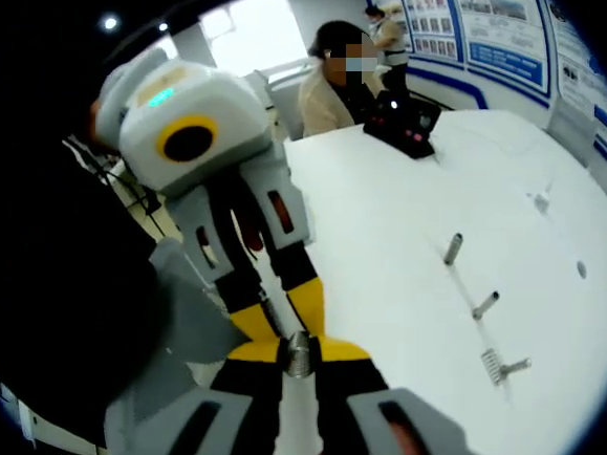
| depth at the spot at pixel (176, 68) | 66 mm |
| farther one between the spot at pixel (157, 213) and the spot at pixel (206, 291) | the spot at pixel (157, 213) |
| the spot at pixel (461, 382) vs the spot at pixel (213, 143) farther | the spot at pixel (461, 382) |
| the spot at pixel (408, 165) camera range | 439 mm |
